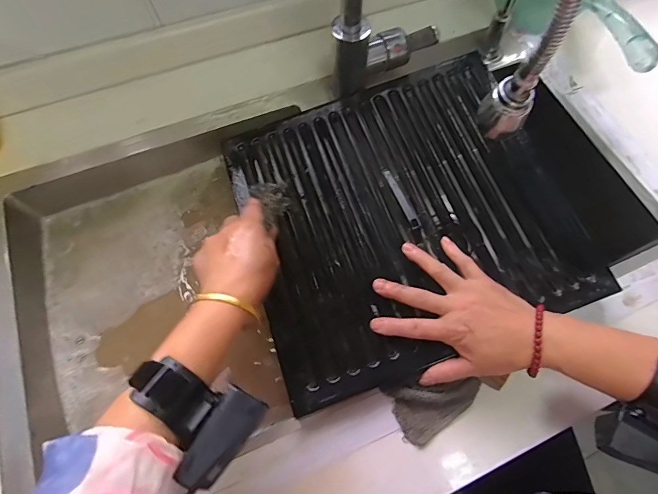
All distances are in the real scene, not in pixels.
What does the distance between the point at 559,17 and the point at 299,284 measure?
30.4cm

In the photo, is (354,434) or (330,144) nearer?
(354,434)

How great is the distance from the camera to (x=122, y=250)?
50.8cm

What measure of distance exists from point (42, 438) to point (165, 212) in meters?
0.271

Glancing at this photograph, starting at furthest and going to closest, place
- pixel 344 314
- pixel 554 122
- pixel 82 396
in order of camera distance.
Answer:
pixel 554 122
pixel 82 396
pixel 344 314

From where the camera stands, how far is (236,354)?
45.0 cm

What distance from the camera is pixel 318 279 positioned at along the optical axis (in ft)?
1.327

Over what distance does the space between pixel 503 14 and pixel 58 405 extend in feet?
2.275

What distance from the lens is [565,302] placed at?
1.207 feet

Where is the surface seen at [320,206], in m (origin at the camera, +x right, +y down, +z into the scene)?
(-0.008, -0.046, 0.438)

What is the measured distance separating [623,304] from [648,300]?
0.035 metres

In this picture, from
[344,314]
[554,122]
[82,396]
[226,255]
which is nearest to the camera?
[226,255]

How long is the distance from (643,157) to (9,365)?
749mm

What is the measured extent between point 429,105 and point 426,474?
40.1 centimetres

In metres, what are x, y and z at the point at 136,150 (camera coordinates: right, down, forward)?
(-0.258, -0.130, 0.538)

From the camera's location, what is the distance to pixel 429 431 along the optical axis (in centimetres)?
35.3

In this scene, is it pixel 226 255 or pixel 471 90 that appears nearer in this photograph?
pixel 226 255

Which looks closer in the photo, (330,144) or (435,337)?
(435,337)

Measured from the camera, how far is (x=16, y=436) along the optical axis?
1.223 feet

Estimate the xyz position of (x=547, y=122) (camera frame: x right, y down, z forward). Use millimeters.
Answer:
(311, -177, 524)

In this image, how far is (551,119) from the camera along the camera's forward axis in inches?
20.37

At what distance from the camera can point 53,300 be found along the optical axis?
18.92 inches

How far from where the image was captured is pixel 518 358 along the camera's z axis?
1.059ft
